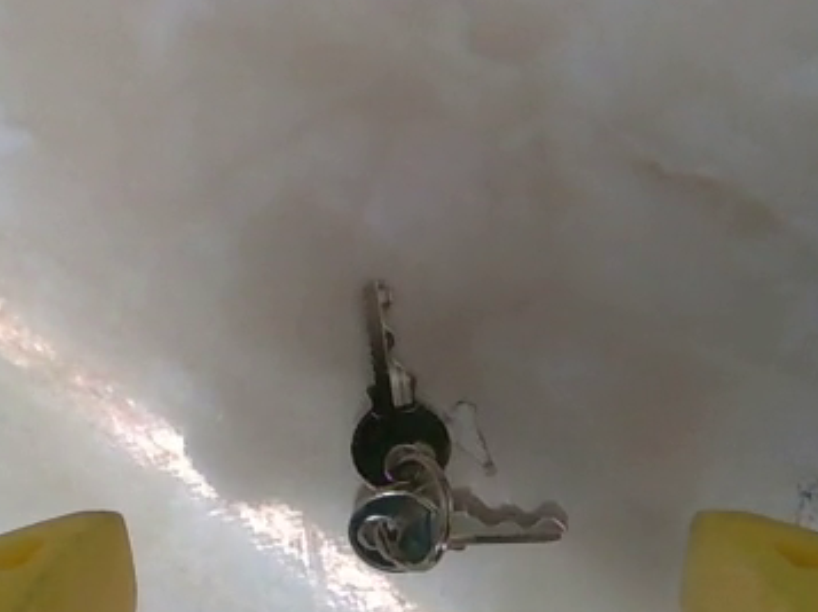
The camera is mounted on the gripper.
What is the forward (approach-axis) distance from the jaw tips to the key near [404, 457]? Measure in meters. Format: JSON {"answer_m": 0.031}
